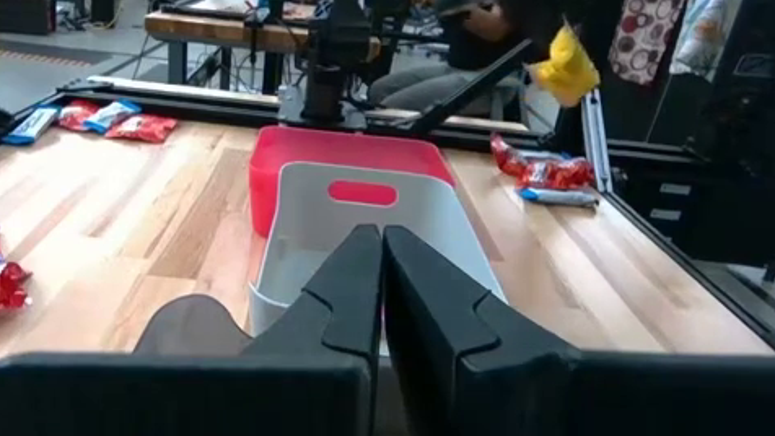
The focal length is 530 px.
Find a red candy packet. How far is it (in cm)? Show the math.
Location: (147, 129)
Edge pixels: (117, 125), (170, 131)
Size in pixels = √((170 - 117)² + (131 - 125)²) = 53 px
Real size ≈ 6.9 cm
Distance = focal length × real size / size in pixels = 530 × 6.9 / 53 = 69.0 cm
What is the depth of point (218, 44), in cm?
173.4
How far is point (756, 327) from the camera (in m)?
0.420
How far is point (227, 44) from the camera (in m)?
1.733
